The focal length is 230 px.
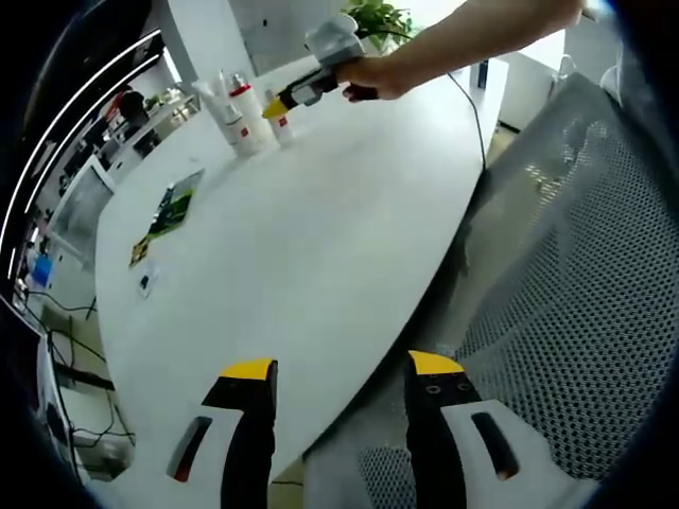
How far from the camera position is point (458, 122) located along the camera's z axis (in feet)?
1.127

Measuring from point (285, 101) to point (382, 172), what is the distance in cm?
17.8

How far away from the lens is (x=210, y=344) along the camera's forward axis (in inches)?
8.01

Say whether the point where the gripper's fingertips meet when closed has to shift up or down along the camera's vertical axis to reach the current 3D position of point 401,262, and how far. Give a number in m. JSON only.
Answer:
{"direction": "up", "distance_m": 0.042}

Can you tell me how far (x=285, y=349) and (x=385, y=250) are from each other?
0.455 feet

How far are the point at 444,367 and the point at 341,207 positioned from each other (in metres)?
0.216

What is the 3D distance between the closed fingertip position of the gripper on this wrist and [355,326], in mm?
74

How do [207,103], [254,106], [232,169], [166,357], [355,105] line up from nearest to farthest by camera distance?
[166,357] < [207,103] < [254,106] < [232,169] < [355,105]

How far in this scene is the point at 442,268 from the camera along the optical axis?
21.9 centimetres

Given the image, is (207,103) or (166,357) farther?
(207,103)

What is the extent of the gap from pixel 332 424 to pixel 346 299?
0.120 metres

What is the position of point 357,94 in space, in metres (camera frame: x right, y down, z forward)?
(0.020, -0.247, 0.286)

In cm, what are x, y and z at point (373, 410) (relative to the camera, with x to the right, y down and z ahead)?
(2.6, 13.3, 15.7)

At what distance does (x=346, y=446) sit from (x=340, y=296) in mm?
144

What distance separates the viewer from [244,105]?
1.012ft

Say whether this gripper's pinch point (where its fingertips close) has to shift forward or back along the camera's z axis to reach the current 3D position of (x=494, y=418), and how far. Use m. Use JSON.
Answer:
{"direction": "back", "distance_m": 0.077}

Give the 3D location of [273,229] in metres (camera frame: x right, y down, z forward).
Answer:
(-0.087, -0.030, 0.267)

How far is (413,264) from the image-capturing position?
0.709 ft

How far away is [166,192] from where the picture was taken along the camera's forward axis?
388mm

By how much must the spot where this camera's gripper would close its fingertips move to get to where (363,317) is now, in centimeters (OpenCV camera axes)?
(2.0, 0.7, 7.4)

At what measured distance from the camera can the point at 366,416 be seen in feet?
0.510

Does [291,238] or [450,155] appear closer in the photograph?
[291,238]

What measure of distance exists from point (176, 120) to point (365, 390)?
511.1cm

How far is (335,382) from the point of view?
0.172 meters

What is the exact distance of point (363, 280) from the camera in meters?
0.217

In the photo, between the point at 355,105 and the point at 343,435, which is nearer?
the point at 343,435

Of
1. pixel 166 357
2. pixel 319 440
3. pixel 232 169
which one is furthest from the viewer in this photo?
pixel 232 169
